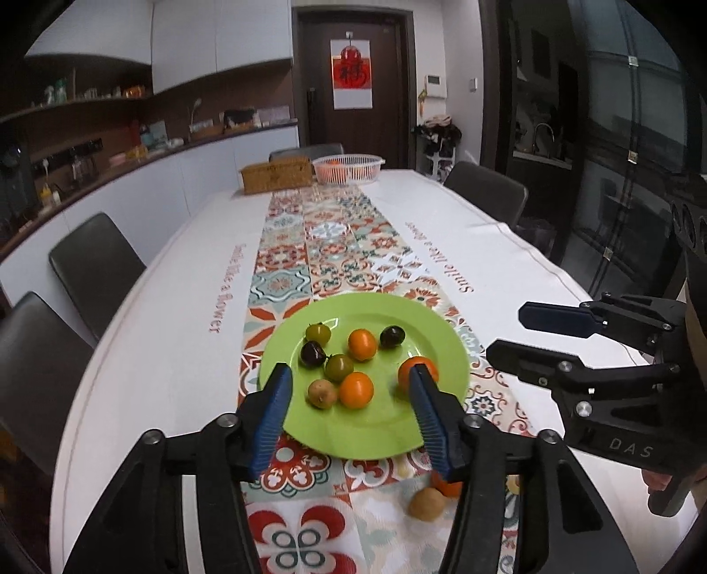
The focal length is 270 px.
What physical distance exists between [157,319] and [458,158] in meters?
2.263

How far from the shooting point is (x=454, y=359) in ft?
0.890

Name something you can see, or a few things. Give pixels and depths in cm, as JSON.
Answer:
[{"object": "white basket", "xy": [348, 168], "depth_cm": 88.2}, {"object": "green plate", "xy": [363, 424], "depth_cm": 23.1}, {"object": "wicker box", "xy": [276, 175], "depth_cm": 86.9}, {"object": "brownish fruit", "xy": [427, 504], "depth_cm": 15.5}]

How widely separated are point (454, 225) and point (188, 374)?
608 mm

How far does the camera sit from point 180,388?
27.0 cm

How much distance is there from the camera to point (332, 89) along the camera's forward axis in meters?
1.767

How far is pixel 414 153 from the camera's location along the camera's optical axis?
2.069 m

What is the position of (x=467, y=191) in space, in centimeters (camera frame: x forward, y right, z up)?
(76.2, 37.2, 34.7)

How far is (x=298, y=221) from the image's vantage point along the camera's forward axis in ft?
2.100

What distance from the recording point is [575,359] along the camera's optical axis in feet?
0.306

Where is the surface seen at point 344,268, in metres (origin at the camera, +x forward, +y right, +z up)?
(0.458, -0.010, 0.053)

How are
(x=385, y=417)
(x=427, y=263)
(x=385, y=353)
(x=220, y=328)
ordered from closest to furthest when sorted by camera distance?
(x=385, y=417) → (x=385, y=353) → (x=220, y=328) → (x=427, y=263)

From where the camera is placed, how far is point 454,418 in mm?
80

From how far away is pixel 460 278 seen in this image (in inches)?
16.60

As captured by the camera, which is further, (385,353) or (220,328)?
(220,328)

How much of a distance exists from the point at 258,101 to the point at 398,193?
1.625 m

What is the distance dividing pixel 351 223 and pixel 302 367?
0.417 m

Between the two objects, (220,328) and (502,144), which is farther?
(502,144)
